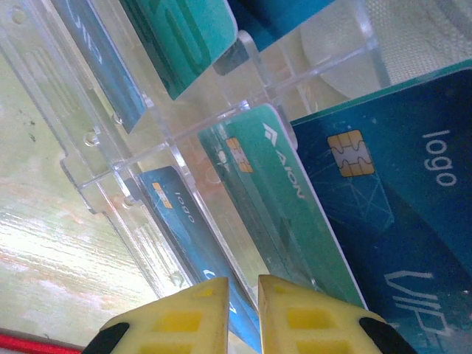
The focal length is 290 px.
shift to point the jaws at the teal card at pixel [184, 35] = 1.5 cm to the left; 7.4 cm up
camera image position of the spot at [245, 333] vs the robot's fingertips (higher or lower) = lower
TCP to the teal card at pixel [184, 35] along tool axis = 0.9 cm
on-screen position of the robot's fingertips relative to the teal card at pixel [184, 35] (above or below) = below
